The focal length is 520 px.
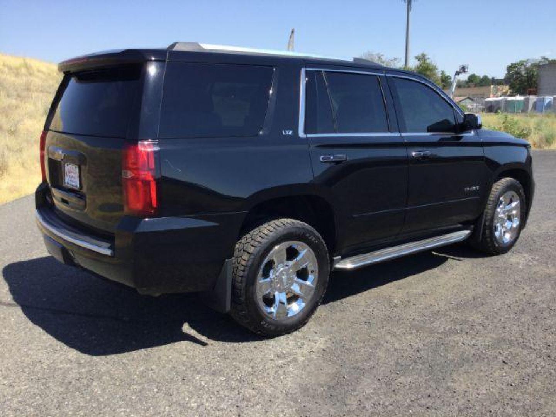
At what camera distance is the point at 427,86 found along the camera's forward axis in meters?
4.93

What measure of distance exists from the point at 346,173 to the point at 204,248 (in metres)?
1.32

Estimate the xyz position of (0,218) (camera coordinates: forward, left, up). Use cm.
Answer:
(746, 401, -14)

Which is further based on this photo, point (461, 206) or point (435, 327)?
point (461, 206)

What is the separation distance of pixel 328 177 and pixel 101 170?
1598mm

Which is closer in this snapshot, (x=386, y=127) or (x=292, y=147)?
(x=292, y=147)

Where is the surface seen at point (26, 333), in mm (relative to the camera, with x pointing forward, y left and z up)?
(3764, 1839, -909)

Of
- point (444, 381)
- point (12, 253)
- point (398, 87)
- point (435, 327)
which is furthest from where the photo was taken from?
point (12, 253)

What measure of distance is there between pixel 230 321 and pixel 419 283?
1.91m

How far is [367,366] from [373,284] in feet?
5.25

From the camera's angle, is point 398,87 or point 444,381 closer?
point 444,381

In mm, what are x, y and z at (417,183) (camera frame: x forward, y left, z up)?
(4559, -1234, 224)

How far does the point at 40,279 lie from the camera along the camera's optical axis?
482 cm

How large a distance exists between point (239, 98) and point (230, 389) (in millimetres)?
1883

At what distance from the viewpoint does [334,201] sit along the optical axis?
391cm

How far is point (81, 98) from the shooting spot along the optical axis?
3691 millimetres

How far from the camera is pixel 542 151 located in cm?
1798

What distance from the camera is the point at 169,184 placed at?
10.1 feet

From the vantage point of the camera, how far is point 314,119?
12.7ft

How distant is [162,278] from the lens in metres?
3.20

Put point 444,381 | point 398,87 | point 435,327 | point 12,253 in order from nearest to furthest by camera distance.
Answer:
point 444,381
point 435,327
point 398,87
point 12,253

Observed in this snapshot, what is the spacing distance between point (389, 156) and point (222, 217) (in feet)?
5.59

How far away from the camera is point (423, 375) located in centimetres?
320
